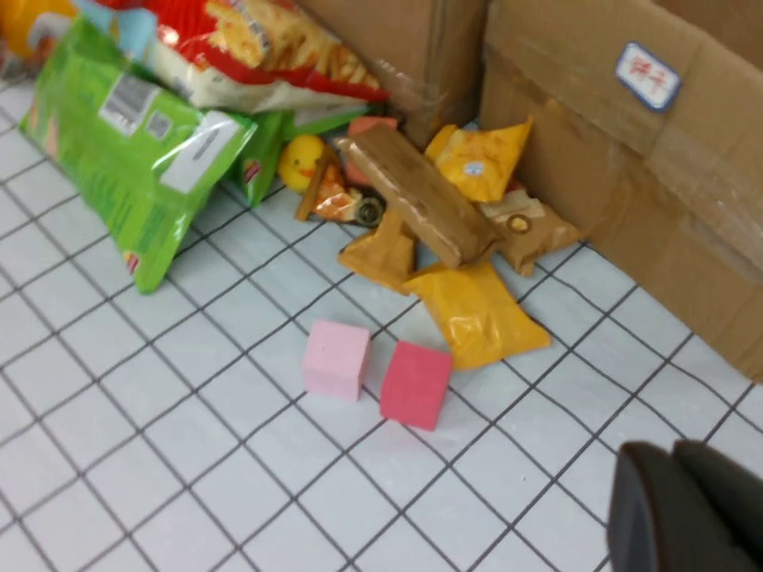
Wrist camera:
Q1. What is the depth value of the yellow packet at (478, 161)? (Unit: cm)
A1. About 49.2 cm.

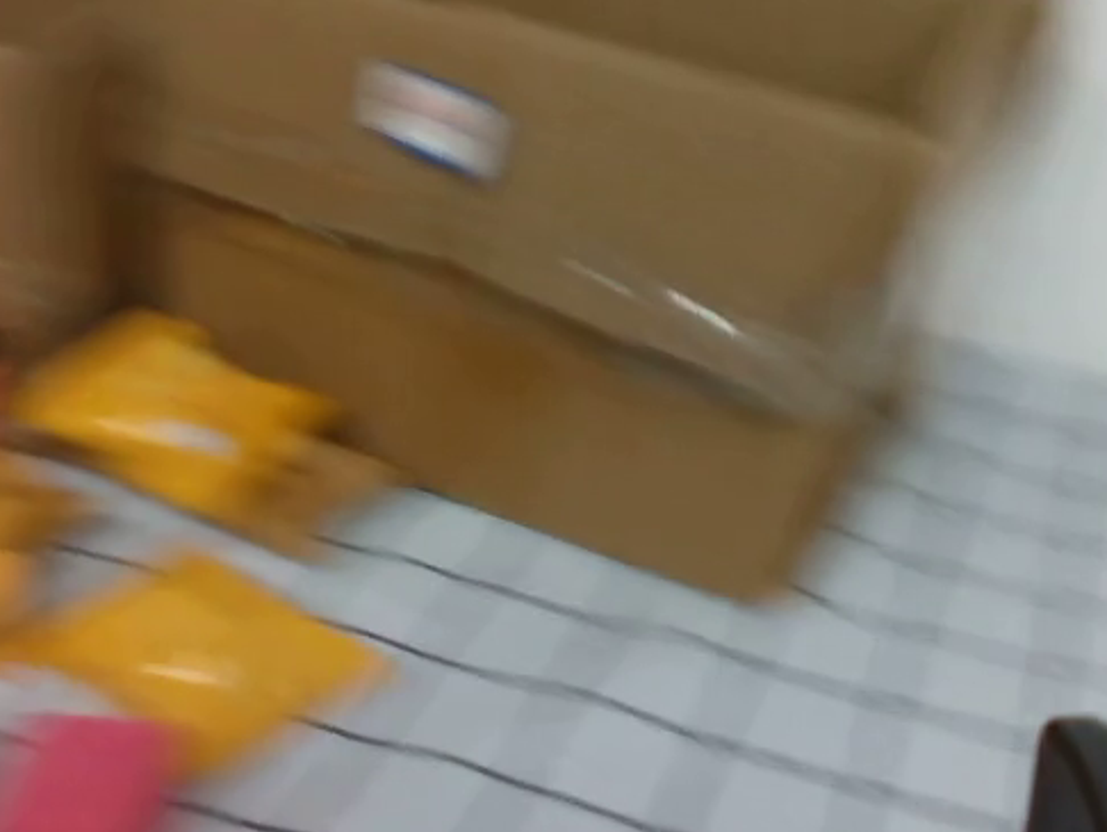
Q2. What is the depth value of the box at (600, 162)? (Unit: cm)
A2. About 39.6 cm.

